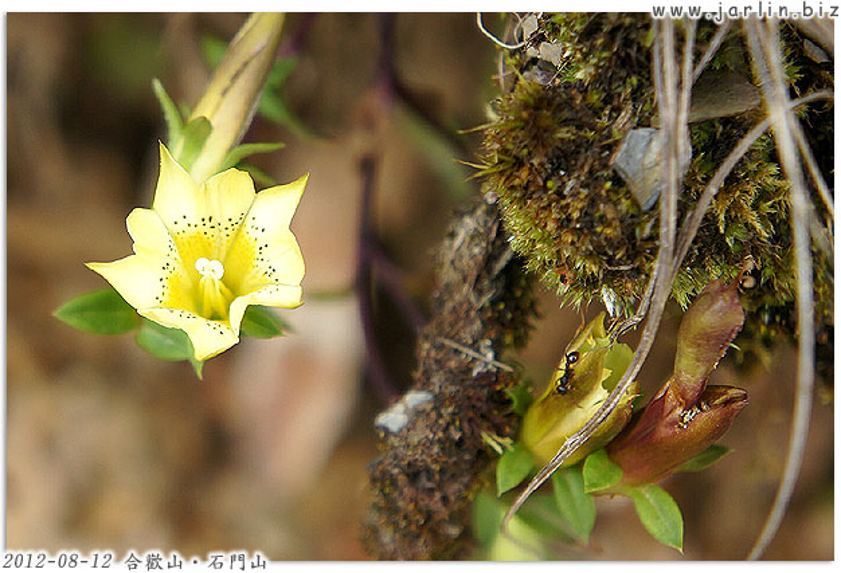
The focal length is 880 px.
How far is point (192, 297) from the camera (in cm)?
9.5
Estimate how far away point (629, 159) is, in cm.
8.7
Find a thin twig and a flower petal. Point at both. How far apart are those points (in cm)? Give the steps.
Thin twig: pixel (804, 263), depth ≈ 8.9 cm
Flower petal: pixel (202, 210), depth ≈ 9.5 cm
Difference in the image plane ≈ 6.2 cm
Depth difference = 9.5 − 8.9 = 0.6 cm
Total distance = √(difference in the image plane² + depth difference²) = √(6.2² + 0.6²) = 6.2 cm
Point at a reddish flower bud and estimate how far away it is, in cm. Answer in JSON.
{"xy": [673, 432], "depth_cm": 9.3}
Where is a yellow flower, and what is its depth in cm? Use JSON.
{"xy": [211, 254], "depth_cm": 9.7}
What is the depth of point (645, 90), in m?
0.088
